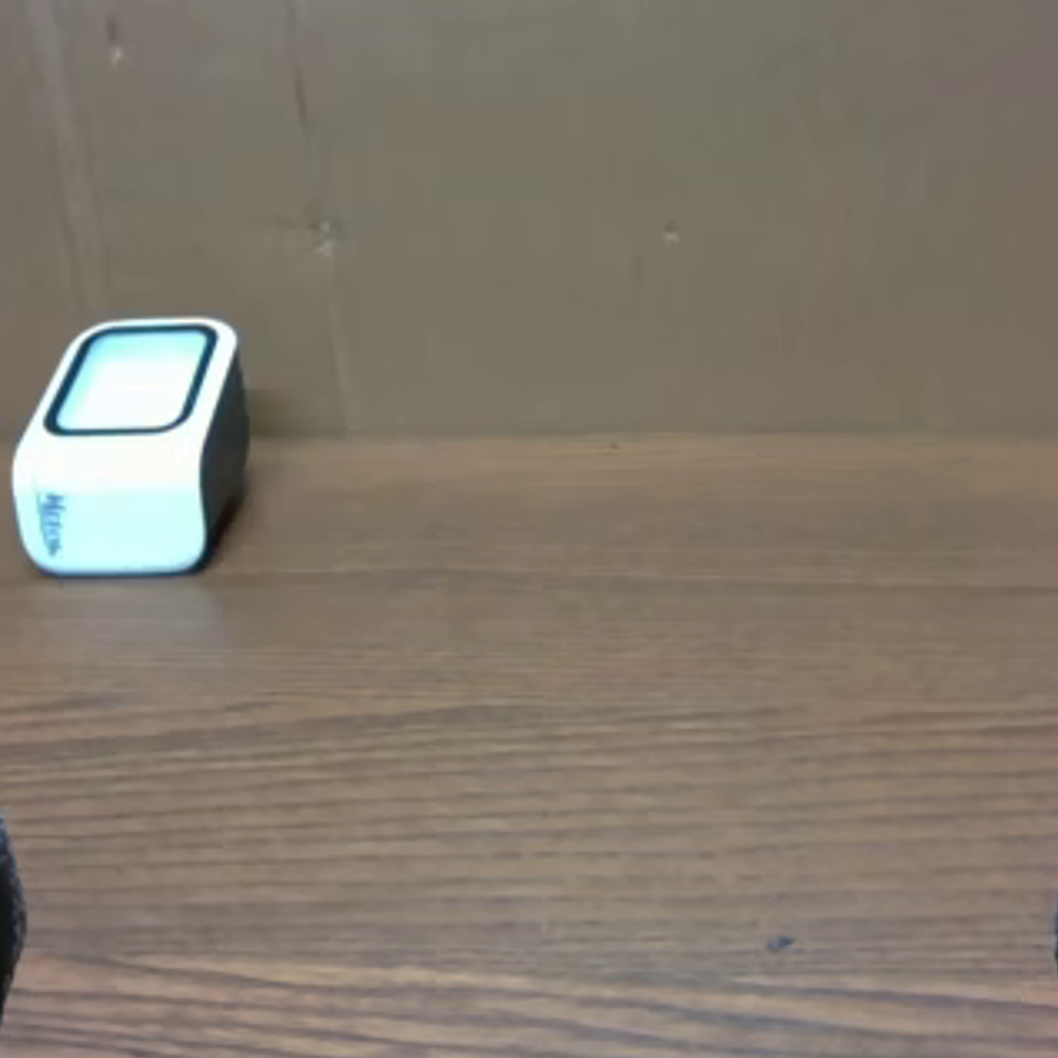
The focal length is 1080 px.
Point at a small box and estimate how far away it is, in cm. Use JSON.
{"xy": [131, 450], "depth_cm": 49.7}
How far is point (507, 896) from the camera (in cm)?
32.9
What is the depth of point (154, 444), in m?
0.499
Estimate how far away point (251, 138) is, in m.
0.594
